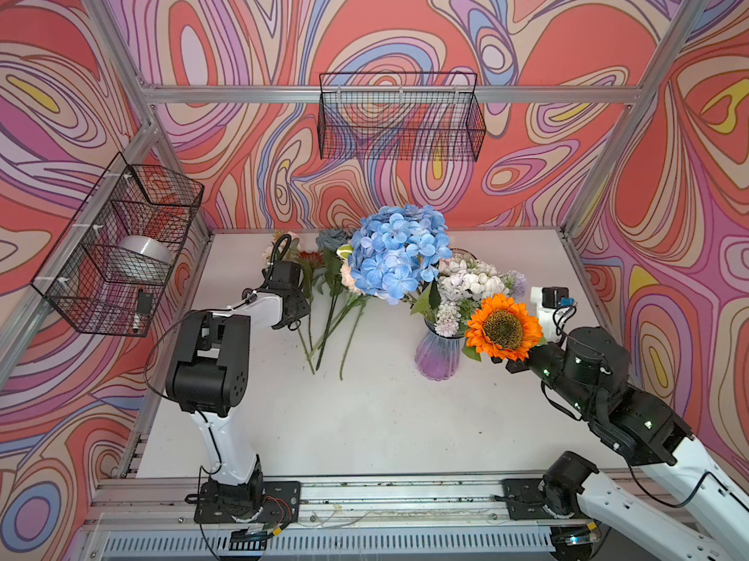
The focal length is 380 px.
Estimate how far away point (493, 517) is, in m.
0.732
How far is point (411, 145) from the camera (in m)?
1.069
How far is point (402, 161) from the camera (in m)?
1.114
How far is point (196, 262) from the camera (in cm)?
120.9
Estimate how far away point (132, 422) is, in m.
0.881
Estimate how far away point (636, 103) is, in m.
0.937
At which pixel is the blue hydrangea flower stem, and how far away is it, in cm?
(393, 246), 55.7 cm
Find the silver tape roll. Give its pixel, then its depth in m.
(138, 259), 0.712 m
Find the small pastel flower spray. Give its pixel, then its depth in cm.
(347, 251), 64.2 cm
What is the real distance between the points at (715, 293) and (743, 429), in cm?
24.8
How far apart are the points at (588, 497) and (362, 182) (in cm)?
91.1
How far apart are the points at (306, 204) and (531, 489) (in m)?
0.943
